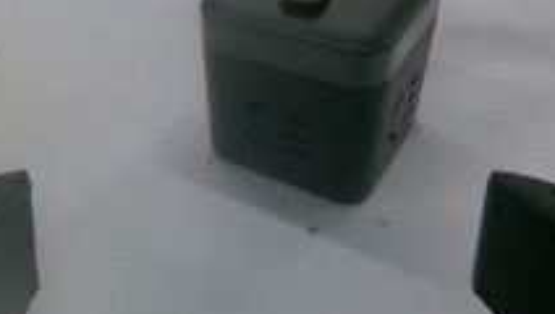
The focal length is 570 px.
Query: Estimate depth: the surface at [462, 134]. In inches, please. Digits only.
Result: 8.4
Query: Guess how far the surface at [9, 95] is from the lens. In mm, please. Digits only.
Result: 229
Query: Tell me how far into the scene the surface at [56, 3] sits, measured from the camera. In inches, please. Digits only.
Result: 11.5
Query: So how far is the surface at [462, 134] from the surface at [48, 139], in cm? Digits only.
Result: 15.2
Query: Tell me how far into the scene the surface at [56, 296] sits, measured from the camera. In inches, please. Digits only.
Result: 6.1
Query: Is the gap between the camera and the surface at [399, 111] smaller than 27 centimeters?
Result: yes
